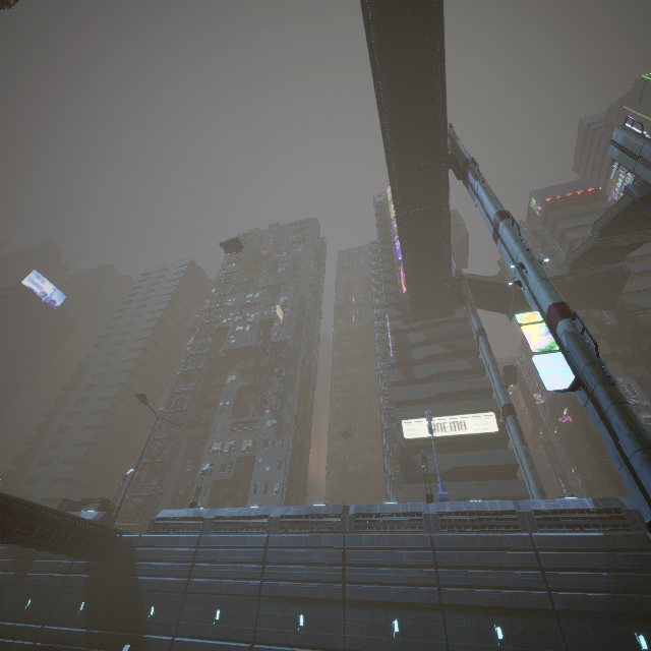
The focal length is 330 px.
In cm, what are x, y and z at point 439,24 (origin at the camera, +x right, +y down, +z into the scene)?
(893, -2346, 2541)

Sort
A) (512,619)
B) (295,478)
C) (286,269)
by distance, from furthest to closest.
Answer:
(286,269), (295,478), (512,619)

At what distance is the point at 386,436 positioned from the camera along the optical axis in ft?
150

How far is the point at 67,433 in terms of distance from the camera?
59.6 metres

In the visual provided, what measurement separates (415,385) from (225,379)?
32467mm

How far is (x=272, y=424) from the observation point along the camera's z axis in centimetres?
4816

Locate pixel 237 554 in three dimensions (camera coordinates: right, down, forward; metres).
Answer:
(-6.62, 17.25, 24.48)

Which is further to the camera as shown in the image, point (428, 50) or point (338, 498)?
point (338, 498)

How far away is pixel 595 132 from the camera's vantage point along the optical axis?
251 feet

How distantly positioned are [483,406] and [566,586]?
21.0 meters

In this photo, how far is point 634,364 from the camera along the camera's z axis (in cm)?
3716

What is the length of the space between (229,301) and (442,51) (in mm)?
53269

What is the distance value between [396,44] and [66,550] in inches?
1842

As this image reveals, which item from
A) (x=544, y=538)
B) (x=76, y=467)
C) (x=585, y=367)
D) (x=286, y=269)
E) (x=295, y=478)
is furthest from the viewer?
(x=286, y=269)

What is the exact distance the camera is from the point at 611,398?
12.5m

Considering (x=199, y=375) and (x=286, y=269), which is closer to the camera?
(x=199, y=375)

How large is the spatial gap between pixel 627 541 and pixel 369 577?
15.3m

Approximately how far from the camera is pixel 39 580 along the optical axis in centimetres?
2775

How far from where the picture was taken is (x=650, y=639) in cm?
1642

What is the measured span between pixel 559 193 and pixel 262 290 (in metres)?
56.6

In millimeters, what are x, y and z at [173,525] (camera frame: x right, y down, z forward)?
(-13045, 17146, 27922)

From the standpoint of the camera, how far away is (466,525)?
72.2 feet

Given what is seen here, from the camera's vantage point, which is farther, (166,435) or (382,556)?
(166,435)
